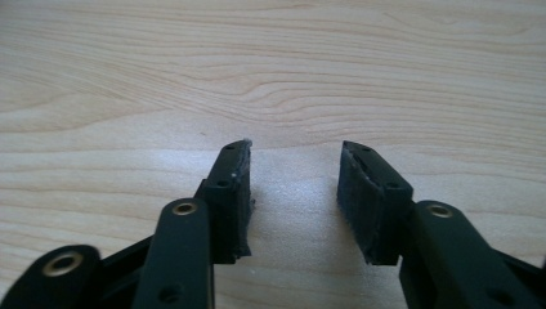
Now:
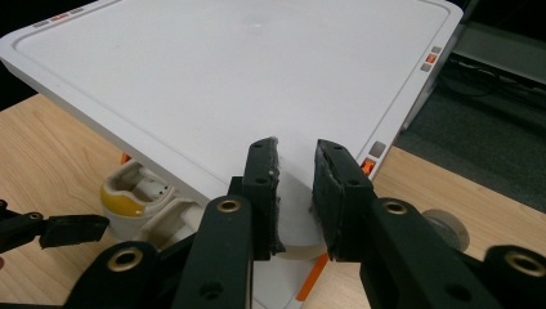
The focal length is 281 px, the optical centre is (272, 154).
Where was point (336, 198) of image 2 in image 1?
on the gripper
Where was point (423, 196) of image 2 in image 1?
out of view
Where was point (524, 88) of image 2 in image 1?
out of view
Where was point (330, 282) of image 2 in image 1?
out of view
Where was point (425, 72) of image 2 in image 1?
out of view
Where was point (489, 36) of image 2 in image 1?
out of view
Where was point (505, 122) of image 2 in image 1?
out of view
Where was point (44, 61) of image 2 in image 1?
out of view
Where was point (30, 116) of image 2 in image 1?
out of view
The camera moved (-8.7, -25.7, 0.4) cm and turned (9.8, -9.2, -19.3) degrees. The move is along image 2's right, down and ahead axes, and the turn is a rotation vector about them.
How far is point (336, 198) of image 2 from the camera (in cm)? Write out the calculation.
Same point in image 1: it moves with the camera, so can't triangulate
Depth ≈ 7.4 cm
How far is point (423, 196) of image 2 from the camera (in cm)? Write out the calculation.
Same point in image 1: out of view, so can't triangulate
Depth ≈ 31.3 cm
